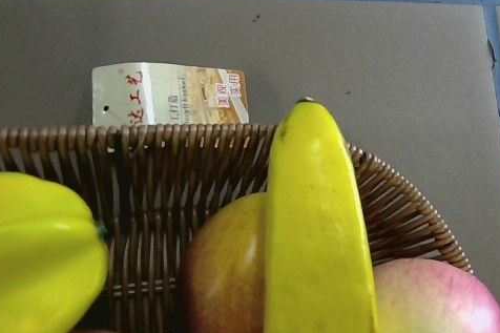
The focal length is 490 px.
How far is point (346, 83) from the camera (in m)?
0.277
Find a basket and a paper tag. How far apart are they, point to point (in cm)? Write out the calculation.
Basket: pixel (153, 181), depth ≈ 20.8 cm
Paper tag: pixel (132, 94), depth ≈ 22.7 cm
Offset across the image ≈ 4.2 cm
Depth offset = 22.7 − 20.8 = 1.9 cm
Total distance = √(offset across the image² + depth offset²) = √(4.2² + 1.9²) = 4.6 cm
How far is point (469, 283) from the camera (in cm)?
20.0
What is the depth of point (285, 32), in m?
0.267
